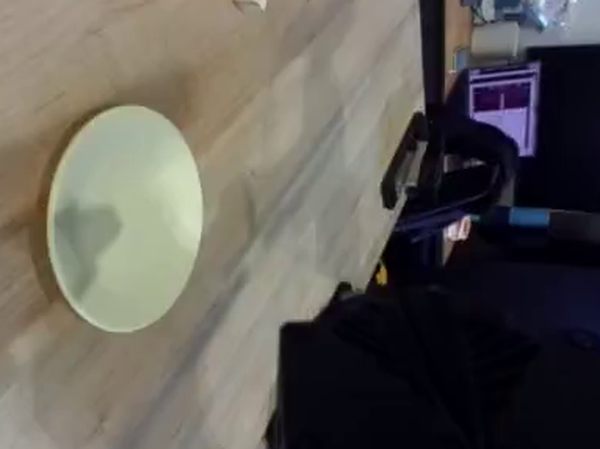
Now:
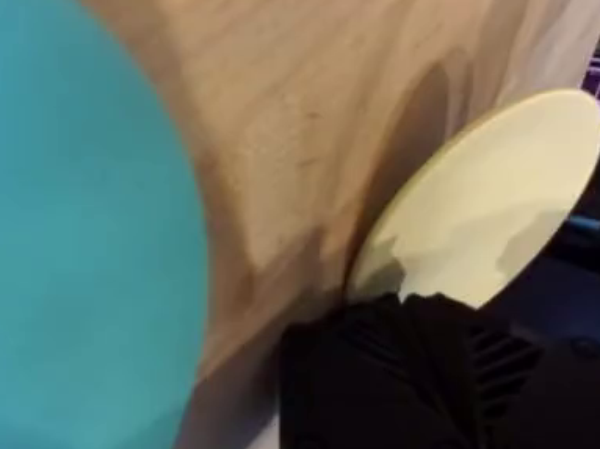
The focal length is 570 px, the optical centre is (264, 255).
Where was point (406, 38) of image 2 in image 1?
[15, 108]
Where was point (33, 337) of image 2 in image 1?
out of view
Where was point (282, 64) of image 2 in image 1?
out of view
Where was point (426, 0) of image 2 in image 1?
[26, 83]
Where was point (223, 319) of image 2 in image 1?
out of view
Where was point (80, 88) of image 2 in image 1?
out of view
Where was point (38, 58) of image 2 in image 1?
out of view
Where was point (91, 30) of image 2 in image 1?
out of view
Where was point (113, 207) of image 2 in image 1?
out of view
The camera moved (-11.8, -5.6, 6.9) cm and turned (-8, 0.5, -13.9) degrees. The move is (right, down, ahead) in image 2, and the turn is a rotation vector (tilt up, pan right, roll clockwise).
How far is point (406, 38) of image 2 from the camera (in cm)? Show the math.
In image 1: (15, 108)
Lens distortion: small
Without the rotation = (15, 108) rotated by (8, -0.5, 13.9) degrees = (50, -42)
Shift in x = 50 - 406 = -356 px
Pixels from centre = 50 - 264 = -214 px
Depth = (focal length * move right - pixels from centre * move ahead) / shift = (570 * (-11.8) - (-214) * 6.9) / (-356) = (-6726 - (-1476.6)) / (-356) = -5249.4 / (-356) = 14.7 cm
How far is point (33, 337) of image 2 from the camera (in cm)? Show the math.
In image 1: out of view, so can't triangulate
Estimated depth ~ 6.6 cm
